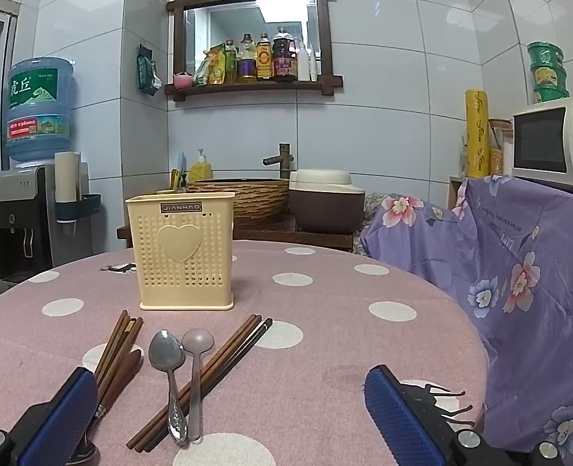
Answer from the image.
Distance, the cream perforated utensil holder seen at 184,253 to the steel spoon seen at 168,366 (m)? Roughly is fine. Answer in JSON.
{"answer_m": 0.16}
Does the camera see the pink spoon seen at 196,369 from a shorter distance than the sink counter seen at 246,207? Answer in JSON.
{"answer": true}
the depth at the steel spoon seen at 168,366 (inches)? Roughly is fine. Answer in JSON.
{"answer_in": 11}
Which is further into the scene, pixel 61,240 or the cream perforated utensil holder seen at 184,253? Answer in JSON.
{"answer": "pixel 61,240"}
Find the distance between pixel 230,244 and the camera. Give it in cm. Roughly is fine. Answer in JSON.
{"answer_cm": 43}
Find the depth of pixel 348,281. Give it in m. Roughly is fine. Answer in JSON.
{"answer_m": 0.57}
